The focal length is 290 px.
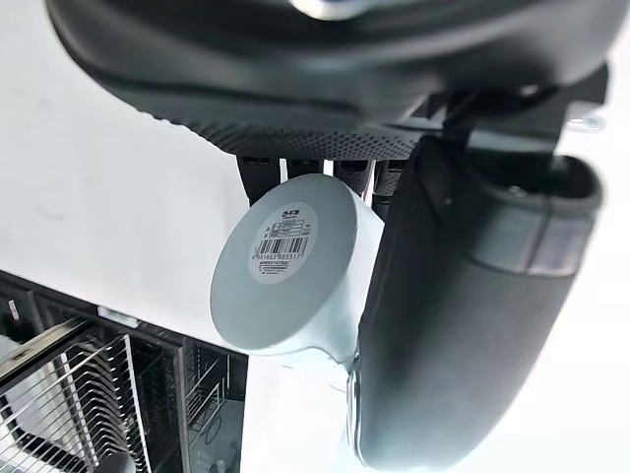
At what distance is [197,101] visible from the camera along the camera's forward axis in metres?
0.05

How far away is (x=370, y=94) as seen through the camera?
0.155 feet

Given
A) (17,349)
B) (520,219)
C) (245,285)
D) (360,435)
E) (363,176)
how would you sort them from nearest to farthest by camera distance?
1. (520,219)
2. (360,435)
3. (245,285)
4. (363,176)
5. (17,349)

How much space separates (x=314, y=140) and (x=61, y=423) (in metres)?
0.76

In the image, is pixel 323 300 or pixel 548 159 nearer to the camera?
pixel 548 159

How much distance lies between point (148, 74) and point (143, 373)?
19.89 inches

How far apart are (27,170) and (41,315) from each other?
0.763 ft

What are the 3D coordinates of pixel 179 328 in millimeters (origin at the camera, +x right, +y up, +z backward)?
(-182, -95, -358)

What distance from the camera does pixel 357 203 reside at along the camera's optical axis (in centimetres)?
9.1

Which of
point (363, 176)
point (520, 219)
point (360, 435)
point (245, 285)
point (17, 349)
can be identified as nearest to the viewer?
point (520, 219)

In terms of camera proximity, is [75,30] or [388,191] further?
[388,191]

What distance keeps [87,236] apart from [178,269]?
12.0 cm

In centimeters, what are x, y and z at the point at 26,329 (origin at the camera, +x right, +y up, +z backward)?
(-48.2, -12.5, -45.8)

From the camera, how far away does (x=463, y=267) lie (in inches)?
1.62

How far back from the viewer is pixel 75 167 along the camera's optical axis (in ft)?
0.97

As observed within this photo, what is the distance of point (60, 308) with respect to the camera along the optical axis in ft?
1.34

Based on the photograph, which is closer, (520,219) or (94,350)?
(520,219)

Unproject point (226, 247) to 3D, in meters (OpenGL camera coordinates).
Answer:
(-0.041, 0.001, -0.117)

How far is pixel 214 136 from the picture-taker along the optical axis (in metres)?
0.09

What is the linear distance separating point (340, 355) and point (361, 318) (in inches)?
0.96

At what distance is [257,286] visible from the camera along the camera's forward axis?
97 mm

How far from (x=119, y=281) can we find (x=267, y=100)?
390 mm

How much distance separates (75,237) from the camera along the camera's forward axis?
0.34 m
